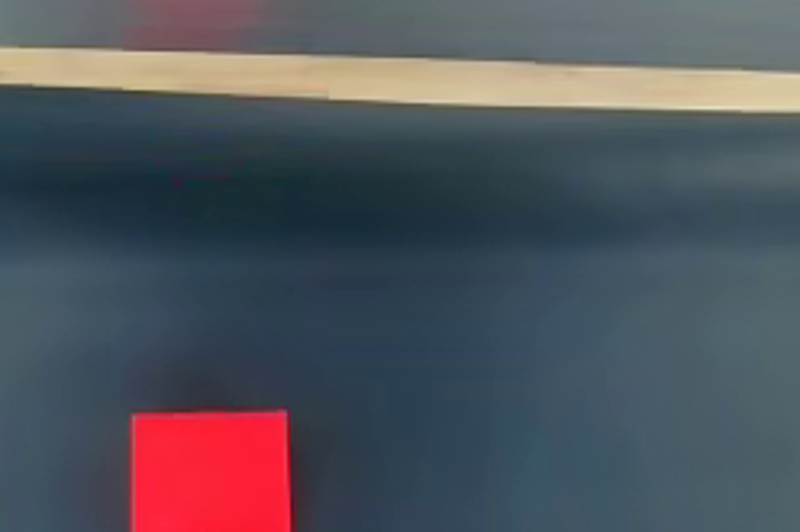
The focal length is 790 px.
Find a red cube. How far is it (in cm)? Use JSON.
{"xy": [211, 488], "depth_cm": 15.0}
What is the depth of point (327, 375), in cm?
18.9
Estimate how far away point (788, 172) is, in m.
0.22
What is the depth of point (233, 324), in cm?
18.8
